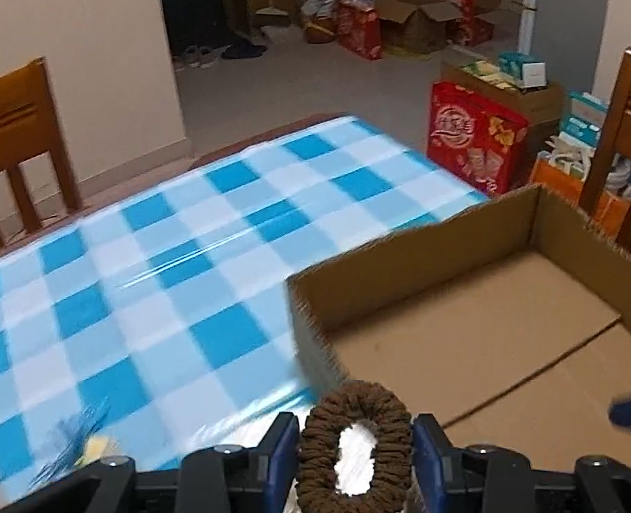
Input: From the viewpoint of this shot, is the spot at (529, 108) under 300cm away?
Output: yep
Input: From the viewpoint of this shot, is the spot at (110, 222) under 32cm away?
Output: nope
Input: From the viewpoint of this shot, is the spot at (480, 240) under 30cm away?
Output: nope
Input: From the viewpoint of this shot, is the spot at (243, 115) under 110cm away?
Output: nope
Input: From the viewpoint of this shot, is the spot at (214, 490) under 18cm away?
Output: yep
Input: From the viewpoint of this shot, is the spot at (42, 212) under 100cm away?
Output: nope
